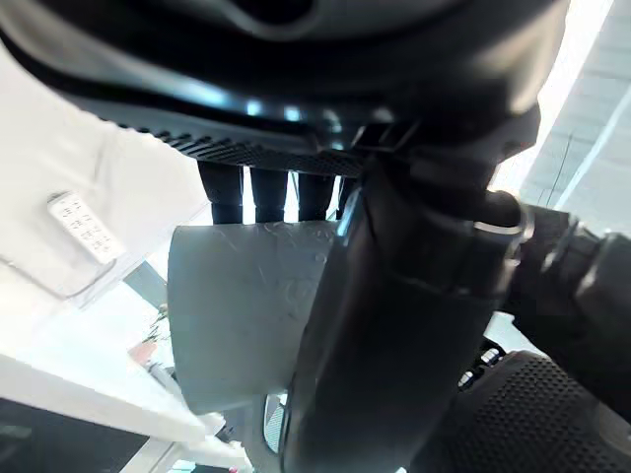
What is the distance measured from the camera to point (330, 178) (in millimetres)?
122

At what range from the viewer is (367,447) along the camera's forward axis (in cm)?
6.6

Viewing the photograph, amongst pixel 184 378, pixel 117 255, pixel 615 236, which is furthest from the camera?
pixel 117 255

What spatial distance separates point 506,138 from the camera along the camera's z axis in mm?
51

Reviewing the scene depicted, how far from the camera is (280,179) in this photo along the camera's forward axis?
120 mm

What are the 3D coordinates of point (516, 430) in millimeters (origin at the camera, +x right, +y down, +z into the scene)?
(47, 46, 76)

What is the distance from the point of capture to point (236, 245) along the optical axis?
4.00 inches

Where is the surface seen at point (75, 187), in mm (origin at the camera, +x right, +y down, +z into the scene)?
(-585, -139, 692)

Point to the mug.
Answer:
[246,306]

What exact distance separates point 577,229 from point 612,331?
2.3 centimetres

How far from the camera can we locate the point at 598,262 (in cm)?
6.4

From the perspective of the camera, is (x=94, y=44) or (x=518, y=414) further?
(x=518, y=414)

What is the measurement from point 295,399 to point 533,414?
6.0 cm

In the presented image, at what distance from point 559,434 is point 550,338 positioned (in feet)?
0.079

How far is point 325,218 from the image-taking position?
13.4cm

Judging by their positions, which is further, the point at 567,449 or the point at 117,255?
the point at 117,255

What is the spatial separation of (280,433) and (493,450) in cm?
5.7

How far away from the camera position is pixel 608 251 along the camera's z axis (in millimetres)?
64
